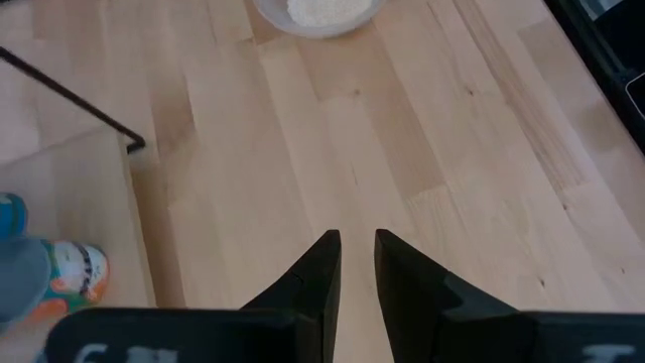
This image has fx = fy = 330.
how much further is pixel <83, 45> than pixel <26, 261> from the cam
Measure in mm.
About 176 mm
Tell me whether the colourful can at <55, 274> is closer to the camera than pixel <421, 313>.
No
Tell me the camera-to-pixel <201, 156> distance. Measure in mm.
About 357 mm
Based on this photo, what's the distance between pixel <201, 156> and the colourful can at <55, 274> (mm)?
About 166 mm
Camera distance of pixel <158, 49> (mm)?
About 402 mm
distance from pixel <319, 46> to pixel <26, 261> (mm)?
About 337 mm
